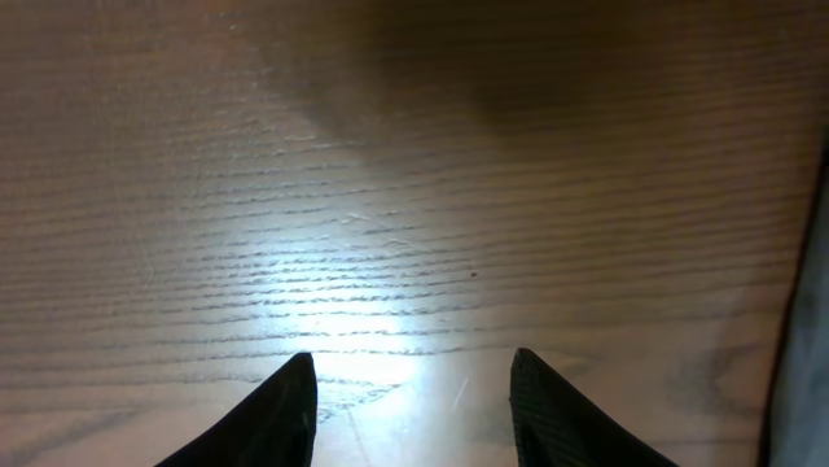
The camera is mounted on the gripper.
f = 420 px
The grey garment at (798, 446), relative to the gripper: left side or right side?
right

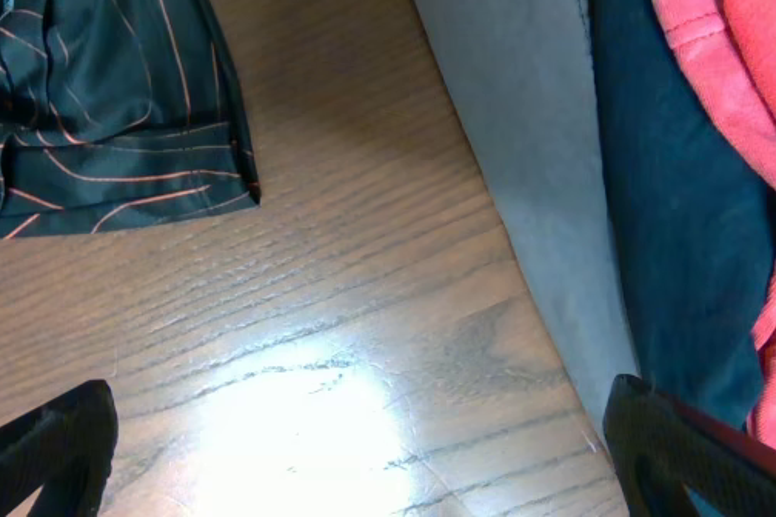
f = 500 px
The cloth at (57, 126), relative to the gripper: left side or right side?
left

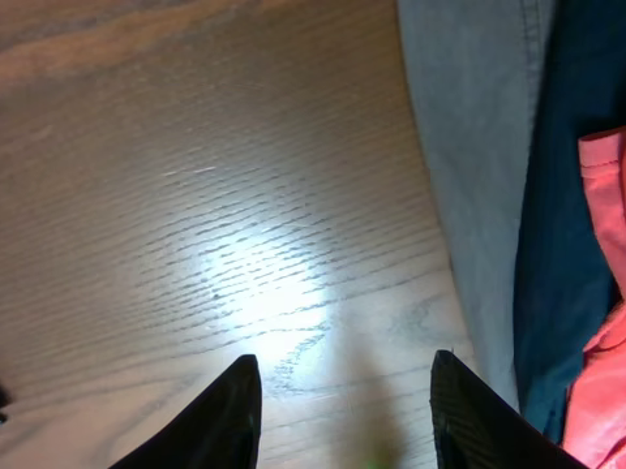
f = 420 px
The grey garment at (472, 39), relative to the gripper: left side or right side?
right

